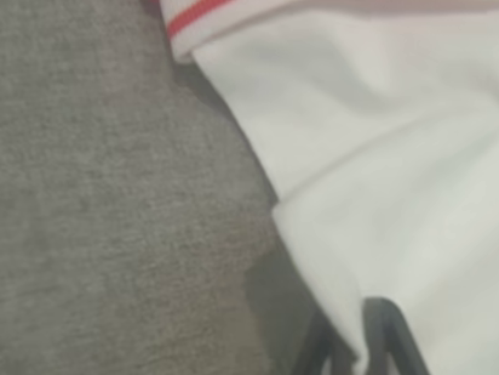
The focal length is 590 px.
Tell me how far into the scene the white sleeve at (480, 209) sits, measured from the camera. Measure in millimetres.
122

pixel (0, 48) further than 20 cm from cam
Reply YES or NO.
NO

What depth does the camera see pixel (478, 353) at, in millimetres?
112

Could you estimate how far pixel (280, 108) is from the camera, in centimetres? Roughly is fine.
13

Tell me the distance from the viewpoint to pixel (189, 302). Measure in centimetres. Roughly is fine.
12

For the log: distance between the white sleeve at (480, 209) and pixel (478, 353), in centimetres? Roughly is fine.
3

